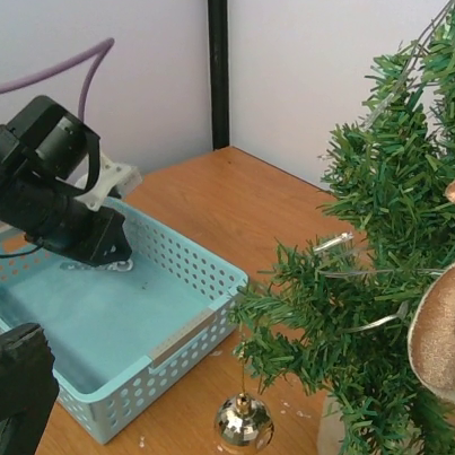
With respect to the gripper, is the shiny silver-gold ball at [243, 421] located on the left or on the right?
Left.

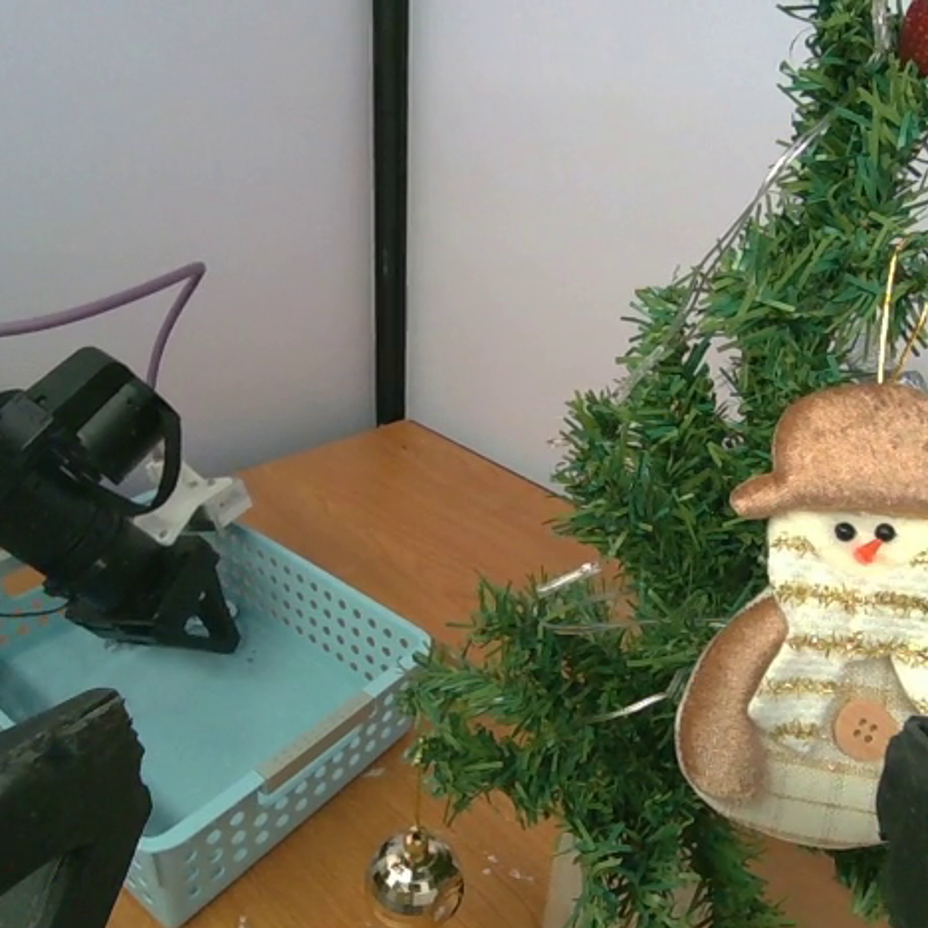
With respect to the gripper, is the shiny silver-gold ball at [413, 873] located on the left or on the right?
Left.

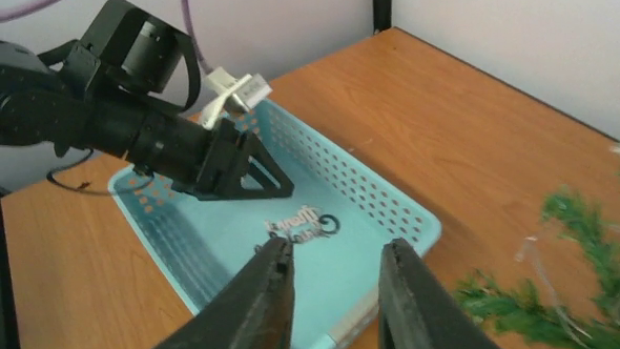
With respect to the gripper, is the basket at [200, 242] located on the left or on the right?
Left.

